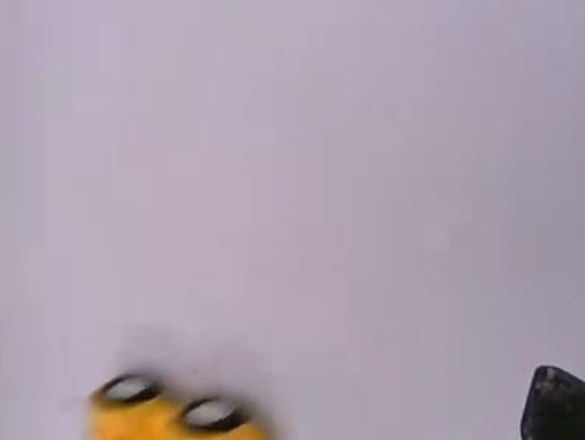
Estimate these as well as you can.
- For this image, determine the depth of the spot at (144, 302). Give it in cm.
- Around 29.4 centimetres.
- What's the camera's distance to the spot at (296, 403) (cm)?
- Around 25.6 centimetres.
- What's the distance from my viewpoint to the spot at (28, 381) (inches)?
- Around 14.4 inches.
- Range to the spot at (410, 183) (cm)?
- Around 21.1 centimetres.
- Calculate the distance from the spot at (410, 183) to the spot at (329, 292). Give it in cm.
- Around 5.4 centimetres.
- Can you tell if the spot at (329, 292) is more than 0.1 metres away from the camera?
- Yes.
